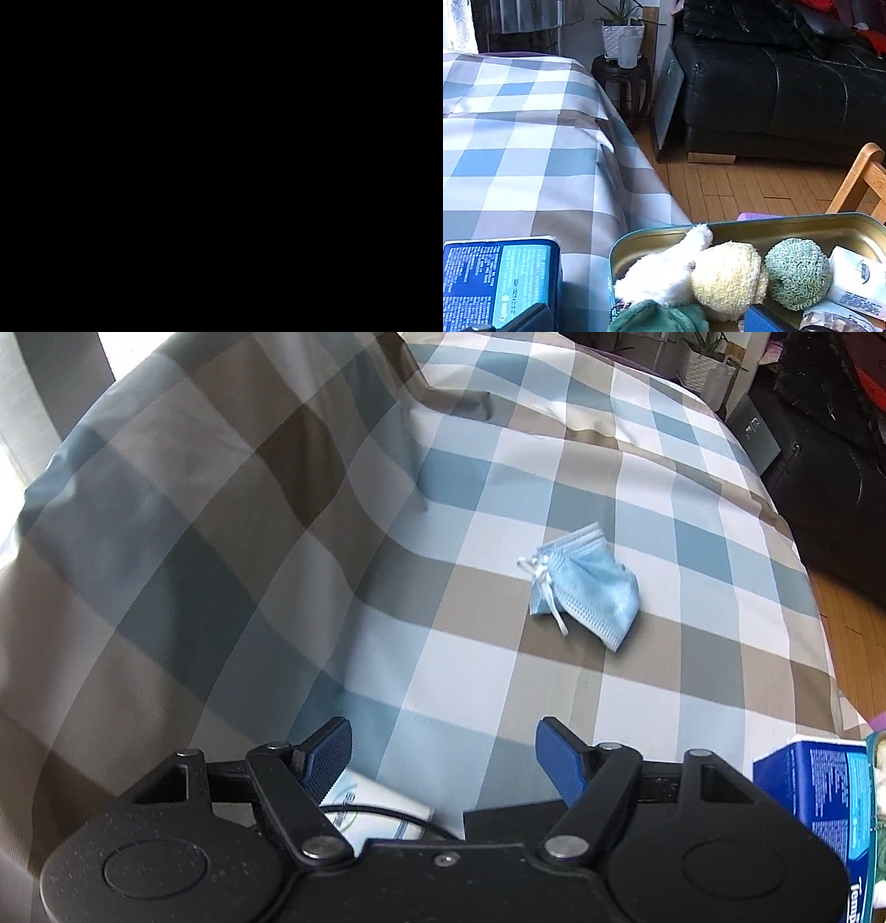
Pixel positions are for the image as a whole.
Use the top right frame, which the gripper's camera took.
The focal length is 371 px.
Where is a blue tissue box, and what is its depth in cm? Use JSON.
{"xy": [498, 284], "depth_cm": 23.5}
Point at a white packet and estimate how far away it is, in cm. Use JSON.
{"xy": [864, 284], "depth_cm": 29.0}
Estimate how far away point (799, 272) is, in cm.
27.8
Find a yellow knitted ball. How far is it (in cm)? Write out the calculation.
Position in the image: (731, 279)
Edges: (698, 301), (761, 255)
Span in the image = sqrt((761 - 698)**2 + (301 - 255)**2) = 78 px
Real span ~ 5.3 cm
Distance = focal length * real span / span in the image = 371 * 5.3 / 78 = 25.2 cm
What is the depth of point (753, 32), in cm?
105.6
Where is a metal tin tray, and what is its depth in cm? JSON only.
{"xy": [830, 227], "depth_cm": 36.3}
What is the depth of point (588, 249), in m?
0.346
